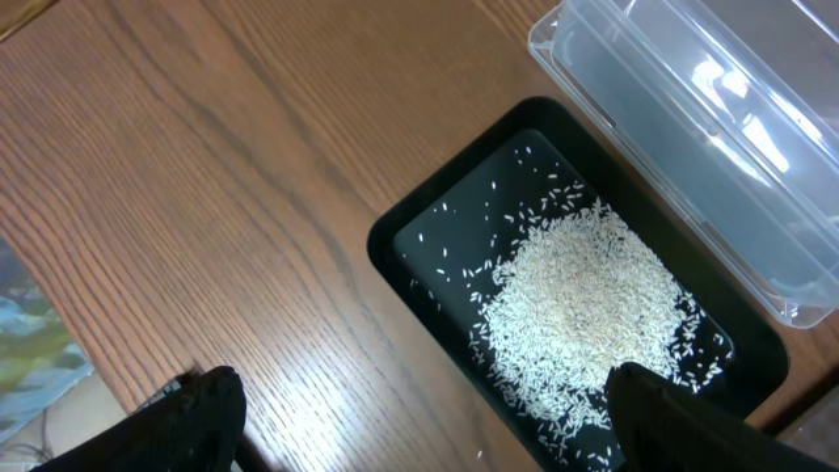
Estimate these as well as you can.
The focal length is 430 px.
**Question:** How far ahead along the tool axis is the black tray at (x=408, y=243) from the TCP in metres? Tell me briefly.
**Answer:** 0.239 meters or so.

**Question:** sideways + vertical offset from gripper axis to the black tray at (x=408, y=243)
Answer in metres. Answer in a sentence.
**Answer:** To line the gripper up with the black tray at (x=408, y=243) in its own frame, it should move 0.011 meters left and 0.086 meters down.

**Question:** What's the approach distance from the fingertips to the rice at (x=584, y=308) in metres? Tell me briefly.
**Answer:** 0.207 meters forward.

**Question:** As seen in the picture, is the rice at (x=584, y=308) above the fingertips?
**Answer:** Yes.

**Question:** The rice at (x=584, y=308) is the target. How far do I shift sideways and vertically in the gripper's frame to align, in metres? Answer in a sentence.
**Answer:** To line the gripper up with the rice at (x=584, y=308) in its own frame, it should move 0.128 meters right and 0.127 meters down.

